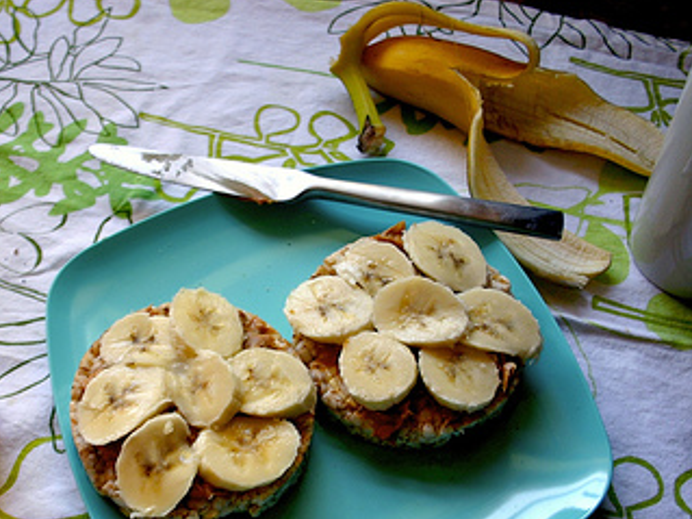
Find the real distance, not the image one, between the butter knife at pixel x=324, y=187 and the banana peel at pixel x=497, y=111.
Options: 0.065 metres | 0.107 metres
0.107 metres
Along the viewing direction, how far away is the butter knife?
Options: 0.214 metres | 0.106 metres | 0.053 metres | 0.430 metres
0.430 metres
Which has the larger distance to the camera, the banana peel at pixel x=497, y=111 or the teal square plate?
Options: the teal square plate | the banana peel
the banana peel
What's the distance from my viewpoint to pixel x=113, y=431?
Options: 0.173 metres | 0.352 metres
0.352 metres
Give me the direct distance from the teal square plate at pixel x=346, y=485 to pixel x=83, y=218.
Options: 0.183 metres | 0.386 metres
0.183 metres
depth of pixel x=29, y=337
Options: 0.849 metres | 0.419 metres | 0.597 metres
0.419 metres
